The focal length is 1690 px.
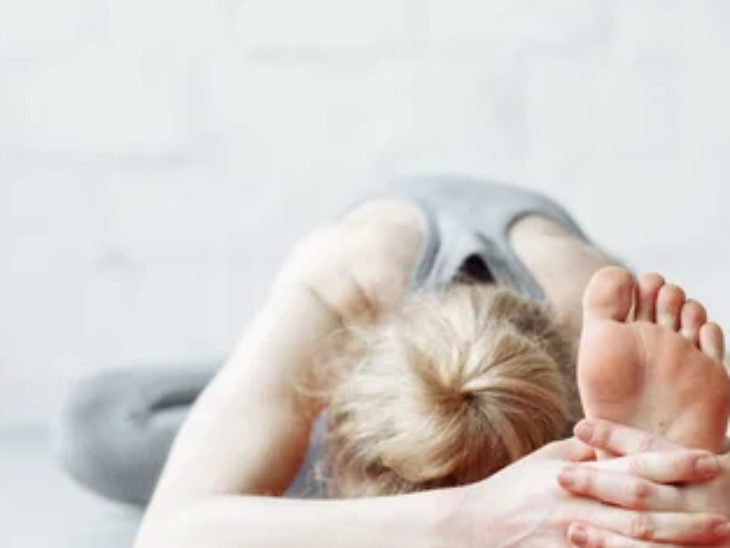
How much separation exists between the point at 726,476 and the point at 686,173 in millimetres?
2108

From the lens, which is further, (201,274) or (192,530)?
(201,274)

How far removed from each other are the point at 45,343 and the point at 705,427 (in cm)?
237

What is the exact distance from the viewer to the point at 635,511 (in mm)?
1333

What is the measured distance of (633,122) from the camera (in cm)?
340

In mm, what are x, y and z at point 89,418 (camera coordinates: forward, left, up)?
(2302, 372, -195)

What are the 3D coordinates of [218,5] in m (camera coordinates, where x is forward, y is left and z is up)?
(3.46, 0.30, 0.55)

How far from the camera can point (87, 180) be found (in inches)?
138

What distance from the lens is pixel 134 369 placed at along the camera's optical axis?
241 cm

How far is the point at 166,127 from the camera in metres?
3.46

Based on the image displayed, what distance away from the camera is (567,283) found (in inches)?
70.6

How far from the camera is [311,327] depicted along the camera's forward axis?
1741 millimetres

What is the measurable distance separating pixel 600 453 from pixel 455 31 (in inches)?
84.7

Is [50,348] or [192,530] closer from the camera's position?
[192,530]

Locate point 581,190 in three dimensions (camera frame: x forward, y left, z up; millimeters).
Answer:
(3418, -440, 170)

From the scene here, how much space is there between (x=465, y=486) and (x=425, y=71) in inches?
79.9

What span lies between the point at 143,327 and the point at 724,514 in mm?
2273

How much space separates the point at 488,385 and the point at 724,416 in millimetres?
249

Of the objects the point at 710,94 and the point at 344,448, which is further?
the point at 710,94

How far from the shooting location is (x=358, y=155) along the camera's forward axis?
3.45 meters

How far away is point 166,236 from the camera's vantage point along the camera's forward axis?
348 cm
